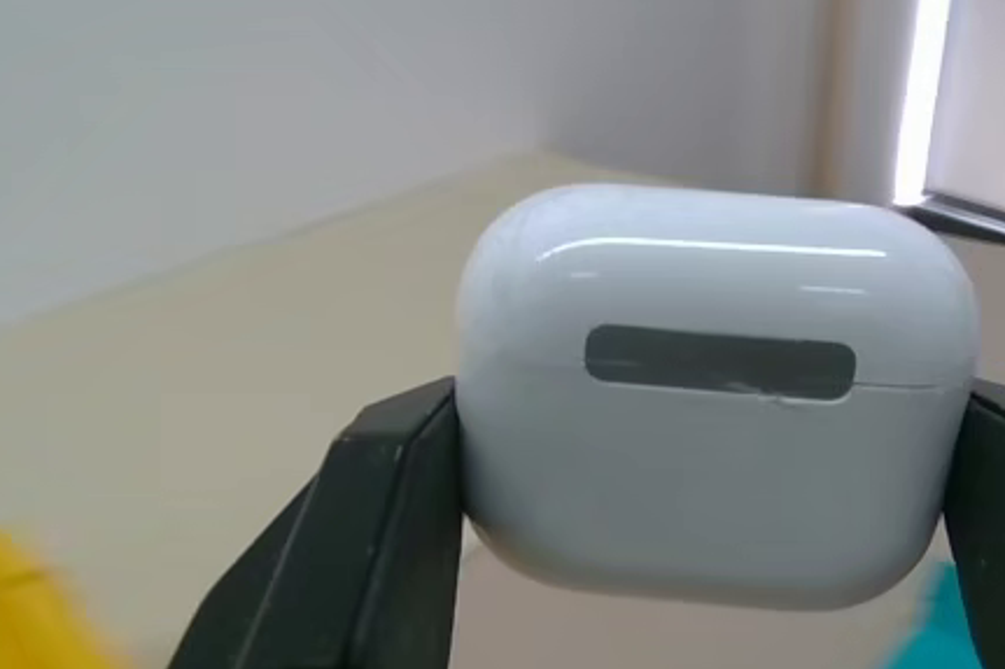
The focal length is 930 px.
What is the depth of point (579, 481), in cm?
8.8
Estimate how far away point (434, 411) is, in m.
0.089
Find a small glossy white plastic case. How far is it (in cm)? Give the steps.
Position in the image: (714, 385)
Edges: (458, 376), (962, 416)
Size in the image = √((962 - 458)² + (416 - 376)²) = 506 px
Real size ≈ 4.7 cm
Distance = focal length · real size / size in the image = 930 · 4.7 / 506 = 8.6 cm
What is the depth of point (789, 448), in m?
0.085
